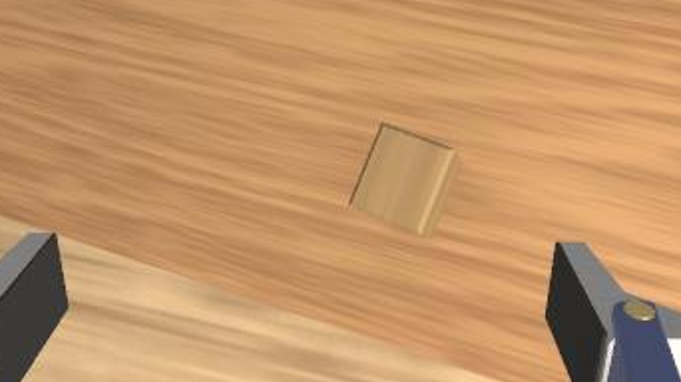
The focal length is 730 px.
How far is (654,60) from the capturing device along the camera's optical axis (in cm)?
23.9

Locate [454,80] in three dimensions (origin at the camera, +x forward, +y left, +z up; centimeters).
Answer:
(25.4, -4.0, 3.8)

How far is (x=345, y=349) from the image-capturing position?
0.25m

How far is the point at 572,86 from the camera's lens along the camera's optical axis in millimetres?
245

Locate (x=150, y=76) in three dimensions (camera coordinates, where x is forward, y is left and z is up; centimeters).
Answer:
(28.2, 7.4, 4.4)

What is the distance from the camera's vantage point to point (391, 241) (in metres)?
0.25

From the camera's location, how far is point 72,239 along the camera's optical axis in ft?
0.93

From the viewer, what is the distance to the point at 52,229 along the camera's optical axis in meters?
0.28

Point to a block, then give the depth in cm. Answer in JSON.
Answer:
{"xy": [407, 180], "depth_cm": 22.3}

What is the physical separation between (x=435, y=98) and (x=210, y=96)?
0.09m

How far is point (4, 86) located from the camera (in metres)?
0.30

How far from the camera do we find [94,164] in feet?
0.93
